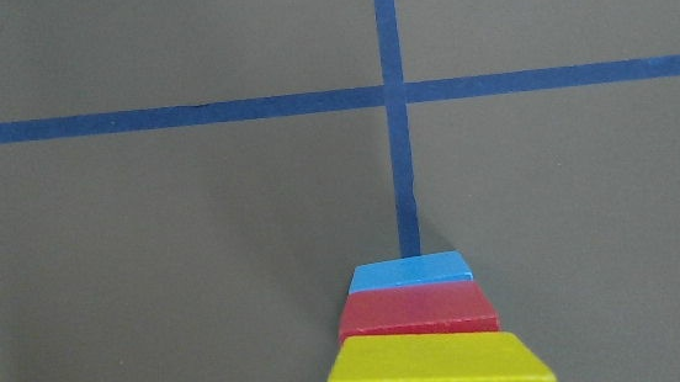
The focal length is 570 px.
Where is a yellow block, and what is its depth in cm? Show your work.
Position in the image: (483, 365)
Edge pixels: (334, 366), (546, 366)
Size in pixels = 546 − 334 = 212 px
Physical size ≈ 5.2 cm
Depth = focal length × physical size ÷ size in pixels = 570 × 5.2 ÷ 212 = 14.0 cm
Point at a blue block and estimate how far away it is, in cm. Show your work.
Position in the image: (445, 266)
Edge pixels: (352, 277), (467, 265)
Size in pixels = √((467 − 352)² + (277 − 265)²) = 116 px
Physical size ≈ 5.0 cm
Depth = focal length × physical size ÷ size in pixels = 570 × 5.0 ÷ 116 = 24.6 cm
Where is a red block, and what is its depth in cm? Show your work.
Position in the image: (439, 308)
Edge pixels: (341, 316), (491, 305)
Size in pixels = √((491 − 341)² + (316 − 305)²) = 150 px
Physical size ≈ 5.1 cm
Depth = focal length × physical size ÷ size in pixels = 570 × 5.1 ÷ 150 = 19.4 cm
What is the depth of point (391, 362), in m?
0.144
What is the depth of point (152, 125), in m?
0.276
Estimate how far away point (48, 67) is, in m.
0.278
